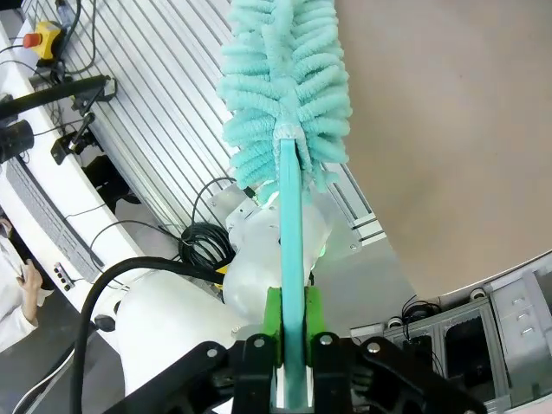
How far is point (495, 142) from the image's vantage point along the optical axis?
31.2cm

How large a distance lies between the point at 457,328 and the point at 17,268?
193.7 centimetres

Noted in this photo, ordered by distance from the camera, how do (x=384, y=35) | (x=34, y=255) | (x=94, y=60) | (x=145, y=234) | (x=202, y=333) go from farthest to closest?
(x=34, y=255) → (x=145, y=234) → (x=94, y=60) → (x=384, y=35) → (x=202, y=333)

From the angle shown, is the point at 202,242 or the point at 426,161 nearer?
the point at 426,161

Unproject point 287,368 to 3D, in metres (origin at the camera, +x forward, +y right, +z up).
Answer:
(0.115, 0.005, -0.065)

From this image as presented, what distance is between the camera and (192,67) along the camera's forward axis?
52.7cm

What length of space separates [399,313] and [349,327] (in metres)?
0.294

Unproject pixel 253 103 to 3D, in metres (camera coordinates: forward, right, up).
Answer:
(0.134, -0.010, 0.046)

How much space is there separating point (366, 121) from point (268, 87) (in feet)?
0.830

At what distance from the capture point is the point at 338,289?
148.9 cm

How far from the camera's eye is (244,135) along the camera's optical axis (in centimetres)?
13.9

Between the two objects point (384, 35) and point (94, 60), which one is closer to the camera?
point (384, 35)

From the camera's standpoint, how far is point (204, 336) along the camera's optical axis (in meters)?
0.268

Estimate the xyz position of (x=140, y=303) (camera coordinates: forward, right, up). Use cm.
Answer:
(27.6, -13.2, -9.4)

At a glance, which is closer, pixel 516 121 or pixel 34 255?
pixel 516 121

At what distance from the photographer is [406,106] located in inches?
13.06

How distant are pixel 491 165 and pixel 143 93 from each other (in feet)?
2.062

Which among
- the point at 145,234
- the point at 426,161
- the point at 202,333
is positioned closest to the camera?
the point at 202,333

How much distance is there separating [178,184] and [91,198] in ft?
0.686

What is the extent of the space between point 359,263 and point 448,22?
4.016 ft

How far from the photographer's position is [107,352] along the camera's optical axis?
5.050ft

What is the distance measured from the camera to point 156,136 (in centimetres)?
62.3

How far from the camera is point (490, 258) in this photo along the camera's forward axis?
0.382m
